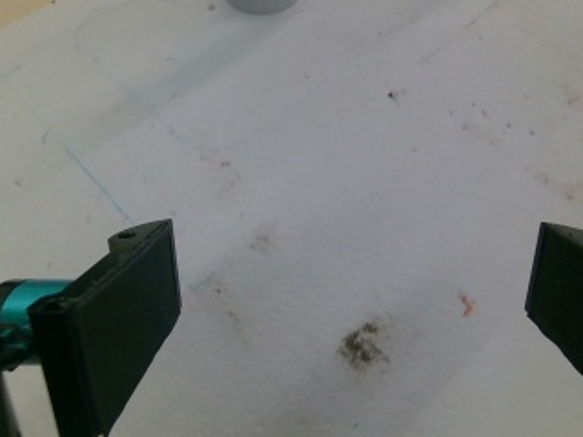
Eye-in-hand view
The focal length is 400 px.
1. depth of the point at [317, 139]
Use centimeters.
about 23.9 centimeters
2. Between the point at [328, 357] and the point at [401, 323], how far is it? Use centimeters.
about 3.9 centimeters
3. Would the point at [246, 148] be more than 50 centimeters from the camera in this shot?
no
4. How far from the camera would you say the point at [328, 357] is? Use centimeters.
about 18.2 centimeters
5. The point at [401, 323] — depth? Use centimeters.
about 18.7 centimeters
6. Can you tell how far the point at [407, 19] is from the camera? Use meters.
about 0.283 meters
